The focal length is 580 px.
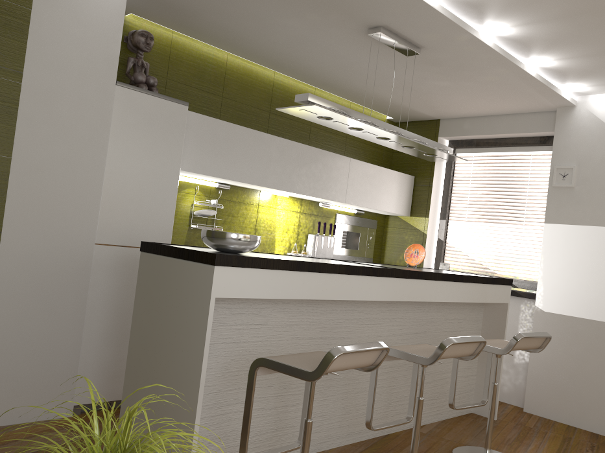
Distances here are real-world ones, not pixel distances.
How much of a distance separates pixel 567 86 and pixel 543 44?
97cm

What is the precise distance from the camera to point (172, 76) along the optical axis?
173 inches

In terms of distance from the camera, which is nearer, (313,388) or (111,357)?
(313,388)

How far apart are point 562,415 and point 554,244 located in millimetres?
1416

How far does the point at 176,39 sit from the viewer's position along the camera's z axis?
4.38 meters

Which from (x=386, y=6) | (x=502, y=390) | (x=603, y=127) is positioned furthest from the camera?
(x=502, y=390)

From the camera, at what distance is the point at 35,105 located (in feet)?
10.7

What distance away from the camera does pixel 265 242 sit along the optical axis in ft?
16.9

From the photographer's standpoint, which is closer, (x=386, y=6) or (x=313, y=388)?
(x=313, y=388)

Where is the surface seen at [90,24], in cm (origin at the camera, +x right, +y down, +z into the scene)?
(-126, -120, 345)

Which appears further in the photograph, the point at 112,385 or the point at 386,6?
the point at 112,385

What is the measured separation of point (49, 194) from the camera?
335 centimetres

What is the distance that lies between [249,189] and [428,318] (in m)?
1.88

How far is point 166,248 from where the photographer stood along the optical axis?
2.83 m

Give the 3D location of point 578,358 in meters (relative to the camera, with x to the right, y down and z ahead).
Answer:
(2.26, 1.08, 4.68)

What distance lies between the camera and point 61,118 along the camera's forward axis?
11.0 ft

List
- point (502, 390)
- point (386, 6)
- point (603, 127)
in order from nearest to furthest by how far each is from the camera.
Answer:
point (386, 6), point (603, 127), point (502, 390)

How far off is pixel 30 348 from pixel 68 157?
3.69 feet

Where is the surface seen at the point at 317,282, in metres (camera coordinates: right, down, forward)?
(0.08, 0.29, 3.01)

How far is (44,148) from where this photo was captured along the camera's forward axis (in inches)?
130

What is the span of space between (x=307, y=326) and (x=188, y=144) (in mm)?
1668

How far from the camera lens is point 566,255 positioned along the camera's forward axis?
483 centimetres

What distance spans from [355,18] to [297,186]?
1.66 m
